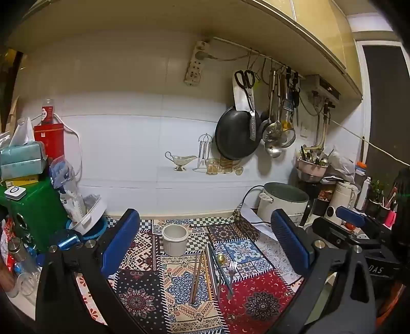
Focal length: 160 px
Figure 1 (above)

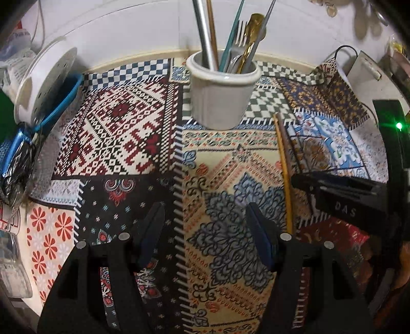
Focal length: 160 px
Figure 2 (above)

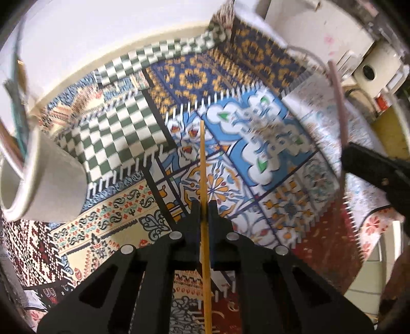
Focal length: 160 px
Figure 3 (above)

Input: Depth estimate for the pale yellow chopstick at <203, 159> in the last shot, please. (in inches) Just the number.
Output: 5.8
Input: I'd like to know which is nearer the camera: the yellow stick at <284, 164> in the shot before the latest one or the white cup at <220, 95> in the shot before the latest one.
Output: white cup
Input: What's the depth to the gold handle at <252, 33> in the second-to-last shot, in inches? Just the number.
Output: 5.8
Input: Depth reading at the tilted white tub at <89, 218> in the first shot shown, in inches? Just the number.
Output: 15.4
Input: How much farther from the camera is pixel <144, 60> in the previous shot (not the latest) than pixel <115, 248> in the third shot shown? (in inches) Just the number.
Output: 6.1
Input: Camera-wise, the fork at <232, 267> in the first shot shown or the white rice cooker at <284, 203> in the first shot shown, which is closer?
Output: fork
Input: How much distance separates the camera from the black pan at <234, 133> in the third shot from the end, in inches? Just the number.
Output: 23.5
